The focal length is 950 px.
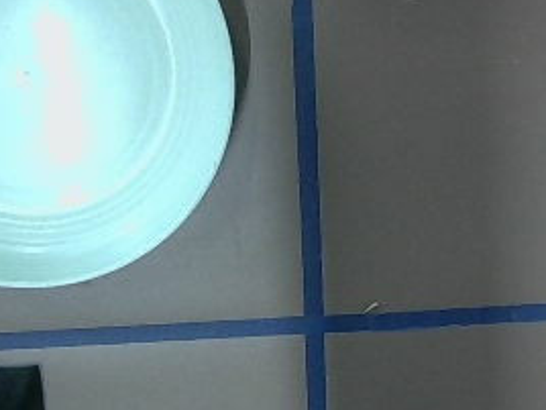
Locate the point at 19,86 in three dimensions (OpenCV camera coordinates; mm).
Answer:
(-119, -56, 444)

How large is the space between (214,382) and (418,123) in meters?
0.171

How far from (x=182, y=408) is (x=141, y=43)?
0.640ft

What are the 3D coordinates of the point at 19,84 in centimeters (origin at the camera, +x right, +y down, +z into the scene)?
(-11.9, -5.6, 44.4)

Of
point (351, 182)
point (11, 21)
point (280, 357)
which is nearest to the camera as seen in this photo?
point (11, 21)

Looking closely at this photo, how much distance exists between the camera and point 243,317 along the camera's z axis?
49.1 centimetres

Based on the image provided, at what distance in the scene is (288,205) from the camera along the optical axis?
47.1 cm

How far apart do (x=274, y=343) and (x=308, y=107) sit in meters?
0.126

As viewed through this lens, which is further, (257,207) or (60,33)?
(257,207)

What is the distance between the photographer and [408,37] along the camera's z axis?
445mm

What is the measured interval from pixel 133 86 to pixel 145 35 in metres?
0.025

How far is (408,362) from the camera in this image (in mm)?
501

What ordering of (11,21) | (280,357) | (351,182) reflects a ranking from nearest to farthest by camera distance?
(11,21) < (351,182) < (280,357)

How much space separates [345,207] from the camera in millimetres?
472

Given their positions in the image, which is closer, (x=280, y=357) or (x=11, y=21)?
(x=11, y=21)

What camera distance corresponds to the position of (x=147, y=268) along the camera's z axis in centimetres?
48.1

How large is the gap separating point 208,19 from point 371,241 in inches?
5.48

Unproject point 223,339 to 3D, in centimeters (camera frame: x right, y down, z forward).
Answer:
(-2.6, 6.9, 49.5)

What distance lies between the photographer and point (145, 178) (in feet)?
1.488

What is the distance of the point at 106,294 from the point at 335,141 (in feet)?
0.457

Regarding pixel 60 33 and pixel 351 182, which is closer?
pixel 60 33

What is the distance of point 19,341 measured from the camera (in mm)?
493

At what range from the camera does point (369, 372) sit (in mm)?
502
